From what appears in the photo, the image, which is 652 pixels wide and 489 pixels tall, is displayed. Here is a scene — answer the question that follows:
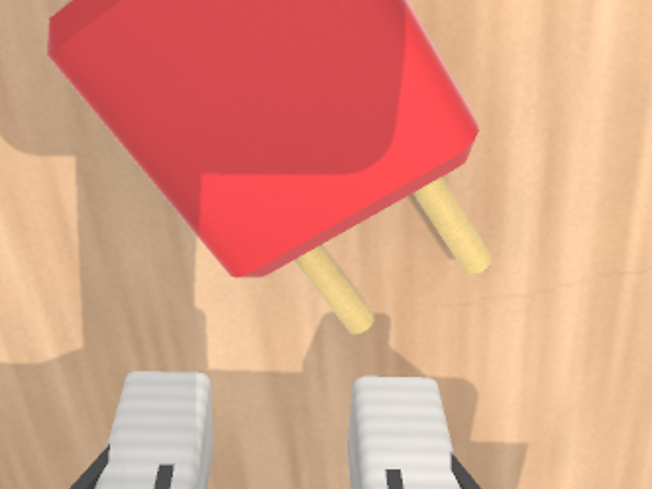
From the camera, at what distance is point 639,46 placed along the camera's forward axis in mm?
106

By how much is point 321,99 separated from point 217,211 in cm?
1.9

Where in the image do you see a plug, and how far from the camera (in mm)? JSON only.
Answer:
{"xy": [271, 87], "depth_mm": 92}

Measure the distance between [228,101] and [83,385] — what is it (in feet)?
0.21

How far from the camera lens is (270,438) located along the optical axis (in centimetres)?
14.0

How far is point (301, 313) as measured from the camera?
126mm

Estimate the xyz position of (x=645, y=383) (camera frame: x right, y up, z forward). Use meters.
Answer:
(0.053, -0.023, 0.134)

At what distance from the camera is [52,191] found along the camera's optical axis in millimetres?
115

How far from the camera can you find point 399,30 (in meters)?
0.09

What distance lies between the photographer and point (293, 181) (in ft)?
0.32

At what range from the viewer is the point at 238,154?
96 millimetres

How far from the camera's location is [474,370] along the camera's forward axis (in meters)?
0.13

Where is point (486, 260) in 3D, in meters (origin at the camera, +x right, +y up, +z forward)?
(0.022, -0.002, 0.111)
